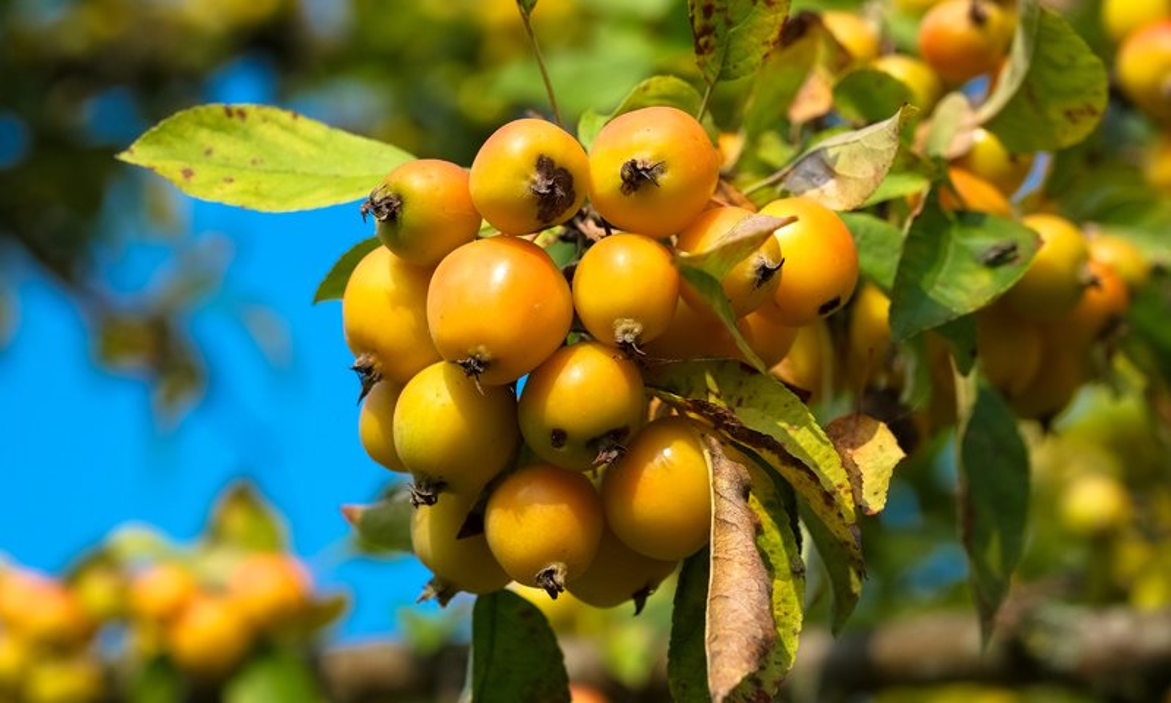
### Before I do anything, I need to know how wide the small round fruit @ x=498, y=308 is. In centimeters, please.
2.4

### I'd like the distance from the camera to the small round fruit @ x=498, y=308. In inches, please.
13.1

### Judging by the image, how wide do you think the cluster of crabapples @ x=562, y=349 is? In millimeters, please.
92

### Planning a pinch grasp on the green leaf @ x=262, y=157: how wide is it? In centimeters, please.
1.9

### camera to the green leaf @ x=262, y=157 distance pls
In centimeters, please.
38.8

